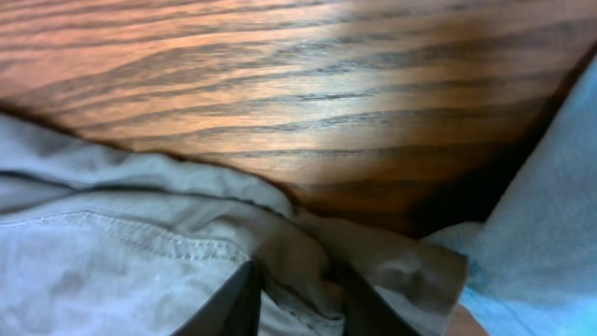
Which one's further back, the spot at pixel (534, 204) or the spot at pixel (259, 148)?
Answer: spot at pixel (259, 148)
Please tell me the depth of the spot at pixel (492, 231) as seen from the camera. Give it in millimetres. Just the number.
Answer: 70
I need the actual distance from the spot at pixel (259, 148) to the spot at pixel (551, 314), not the on-screen one. Give it in millimetres. Just the number.
Answer: 93
Work out which of the spot at pixel (565, 29) and the spot at pixel (21, 194) is closer to the camera.
Answer: spot at pixel (565, 29)
